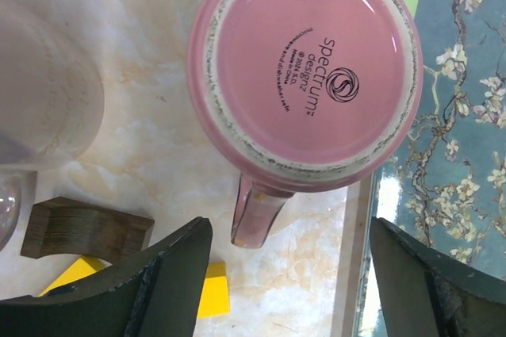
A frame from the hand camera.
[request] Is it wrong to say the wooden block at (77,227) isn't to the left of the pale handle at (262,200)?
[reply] yes
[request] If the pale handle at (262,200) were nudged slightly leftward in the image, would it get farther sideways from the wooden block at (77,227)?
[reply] no
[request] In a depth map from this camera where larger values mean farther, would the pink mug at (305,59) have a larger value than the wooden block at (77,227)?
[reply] no
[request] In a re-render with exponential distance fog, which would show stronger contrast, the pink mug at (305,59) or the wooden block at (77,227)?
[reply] the pink mug
